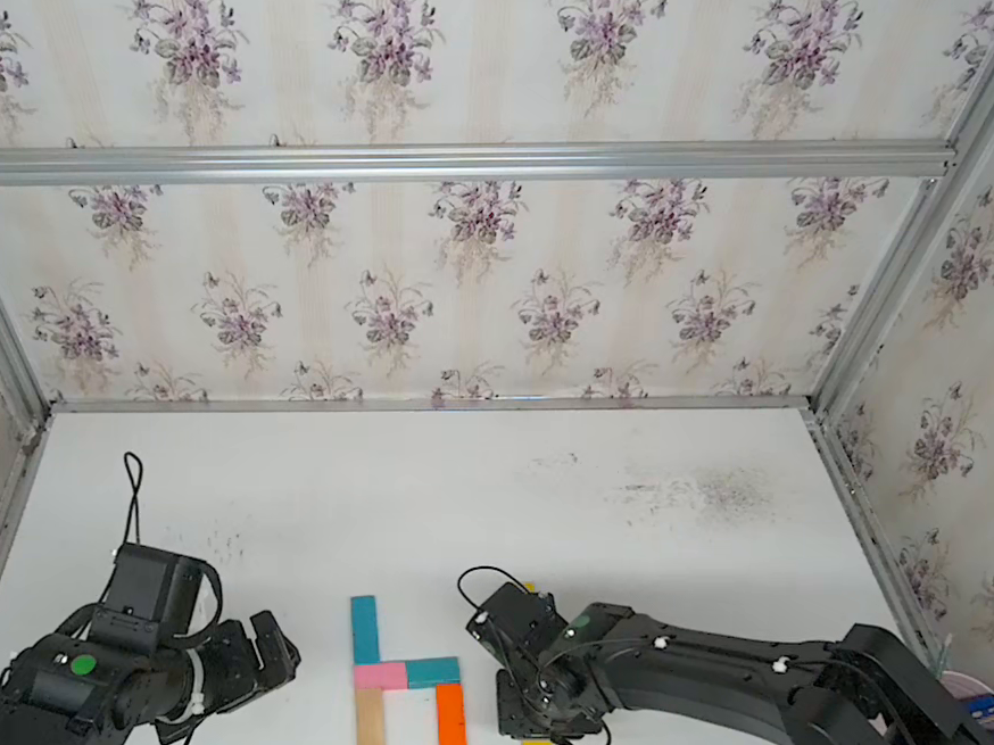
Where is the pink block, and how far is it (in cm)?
(384, 676), 94.2 cm
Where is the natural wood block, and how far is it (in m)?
(370, 713), 0.916 m
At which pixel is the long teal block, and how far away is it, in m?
(366, 650), 0.969 m
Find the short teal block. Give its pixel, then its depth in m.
(423, 673), 0.942 m
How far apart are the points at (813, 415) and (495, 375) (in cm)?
48.9
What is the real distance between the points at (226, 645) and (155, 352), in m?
0.632
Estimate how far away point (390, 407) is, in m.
1.246
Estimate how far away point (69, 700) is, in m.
0.514
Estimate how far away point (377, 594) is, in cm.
102.1
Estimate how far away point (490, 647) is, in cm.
75.8
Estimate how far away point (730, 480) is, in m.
1.148
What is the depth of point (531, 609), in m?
0.744
